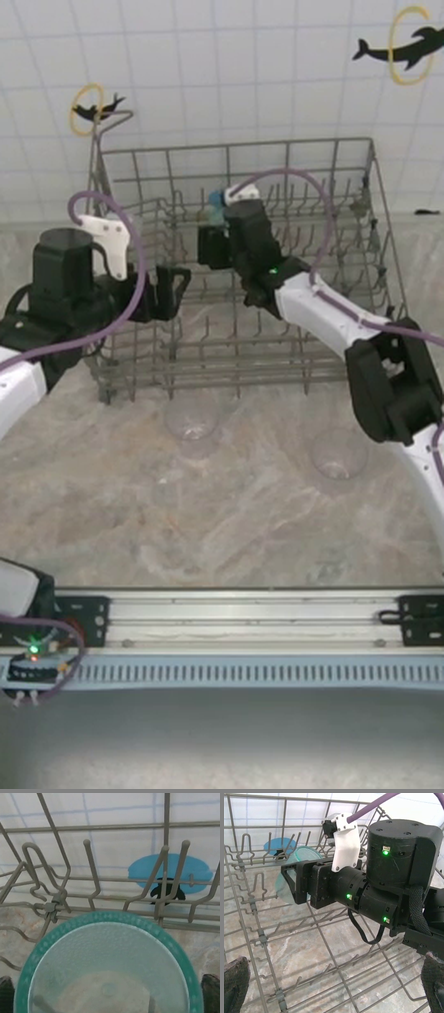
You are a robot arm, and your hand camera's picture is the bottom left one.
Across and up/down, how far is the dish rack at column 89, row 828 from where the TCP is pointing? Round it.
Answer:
Needs 2 centimeters left and 4 centimeters up to point at the dish rack at column 89, row 828.
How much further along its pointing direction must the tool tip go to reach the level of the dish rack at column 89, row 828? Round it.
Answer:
17 centimeters.
